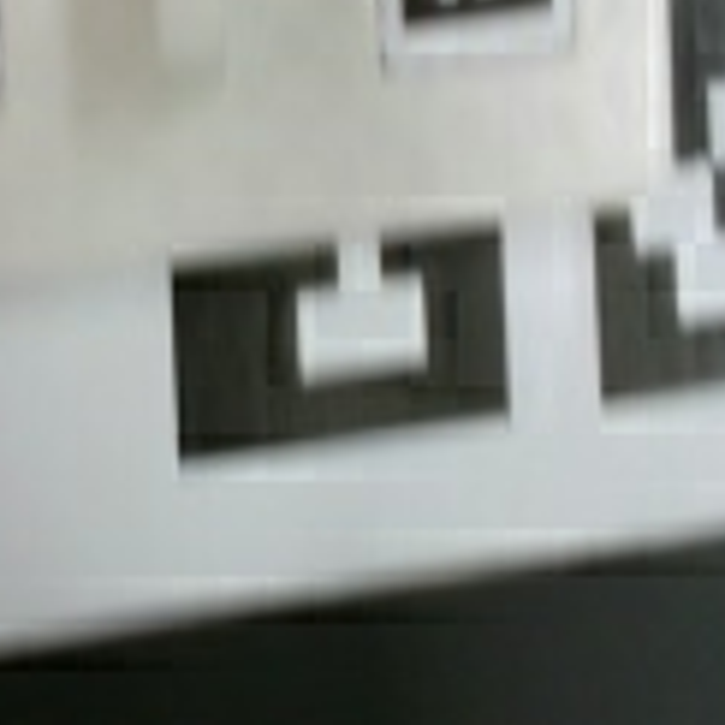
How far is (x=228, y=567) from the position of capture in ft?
0.438

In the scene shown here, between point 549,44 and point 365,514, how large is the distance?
0.147 ft

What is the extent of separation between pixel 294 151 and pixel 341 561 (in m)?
0.034

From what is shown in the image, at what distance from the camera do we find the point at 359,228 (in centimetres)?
12.8

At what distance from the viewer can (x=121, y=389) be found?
0.131 meters

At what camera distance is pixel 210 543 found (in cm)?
13.3

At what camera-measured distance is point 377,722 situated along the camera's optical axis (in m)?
0.137

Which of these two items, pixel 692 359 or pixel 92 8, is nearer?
pixel 92 8

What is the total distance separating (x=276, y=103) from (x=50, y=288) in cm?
3.5

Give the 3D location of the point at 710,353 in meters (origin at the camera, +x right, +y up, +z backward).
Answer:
(0.051, 0.001, -0.143)

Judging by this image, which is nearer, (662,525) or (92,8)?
(92,8)

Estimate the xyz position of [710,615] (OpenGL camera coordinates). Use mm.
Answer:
(51, -21, -144)

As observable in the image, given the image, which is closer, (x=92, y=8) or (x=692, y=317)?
(x=92, y=8)

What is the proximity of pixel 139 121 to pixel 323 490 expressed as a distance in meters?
0.039

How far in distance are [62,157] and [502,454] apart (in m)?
0.067

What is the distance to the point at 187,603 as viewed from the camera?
133 mm

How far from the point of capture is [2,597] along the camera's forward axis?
0.129 meters

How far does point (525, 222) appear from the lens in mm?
139

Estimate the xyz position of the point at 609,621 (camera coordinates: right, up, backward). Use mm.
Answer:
(36, -21, -142)

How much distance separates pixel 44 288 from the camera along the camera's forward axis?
12.9 centimetres
